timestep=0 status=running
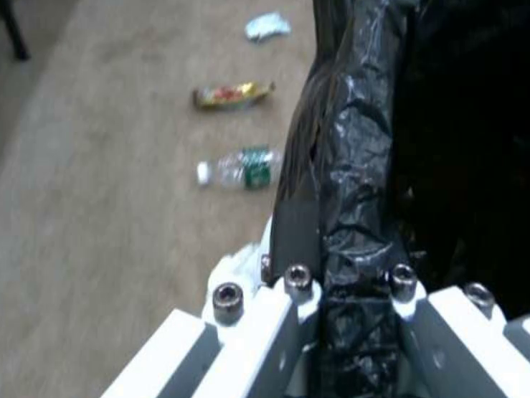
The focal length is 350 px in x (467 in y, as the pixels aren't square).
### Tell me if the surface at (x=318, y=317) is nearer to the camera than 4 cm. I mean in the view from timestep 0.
no

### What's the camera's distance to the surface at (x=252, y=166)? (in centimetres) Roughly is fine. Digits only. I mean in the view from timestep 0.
70

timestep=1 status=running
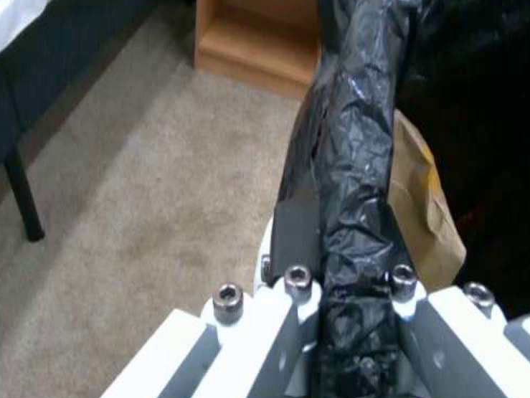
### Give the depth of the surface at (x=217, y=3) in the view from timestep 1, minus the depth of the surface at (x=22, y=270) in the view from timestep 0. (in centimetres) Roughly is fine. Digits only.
57

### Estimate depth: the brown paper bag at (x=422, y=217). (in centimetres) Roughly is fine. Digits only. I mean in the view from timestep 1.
19

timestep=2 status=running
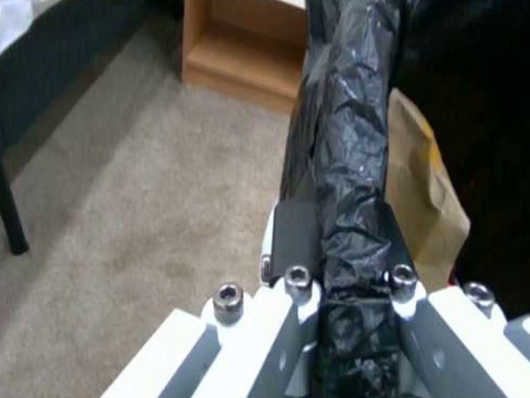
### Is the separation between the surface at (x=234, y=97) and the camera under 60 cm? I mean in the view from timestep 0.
no

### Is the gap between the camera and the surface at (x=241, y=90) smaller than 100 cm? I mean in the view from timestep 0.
yes

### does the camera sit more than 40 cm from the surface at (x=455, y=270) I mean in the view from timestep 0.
no

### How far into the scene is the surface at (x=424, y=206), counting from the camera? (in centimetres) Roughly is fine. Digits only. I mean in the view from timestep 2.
19

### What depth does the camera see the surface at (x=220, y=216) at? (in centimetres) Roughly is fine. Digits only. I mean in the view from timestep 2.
83

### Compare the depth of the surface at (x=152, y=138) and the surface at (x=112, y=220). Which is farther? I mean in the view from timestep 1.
surface at (x=152, y=138)

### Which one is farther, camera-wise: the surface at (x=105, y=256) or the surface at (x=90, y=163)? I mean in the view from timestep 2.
surface at (x=90, y=163)

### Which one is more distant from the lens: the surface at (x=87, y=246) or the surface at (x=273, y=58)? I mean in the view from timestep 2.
surface at (x=273, y=58)

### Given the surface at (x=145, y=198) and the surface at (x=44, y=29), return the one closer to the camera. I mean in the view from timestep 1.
surface at (x=44, y=29)

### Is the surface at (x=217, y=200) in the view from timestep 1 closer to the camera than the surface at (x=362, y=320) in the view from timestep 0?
no

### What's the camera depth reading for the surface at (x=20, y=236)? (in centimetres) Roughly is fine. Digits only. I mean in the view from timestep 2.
67

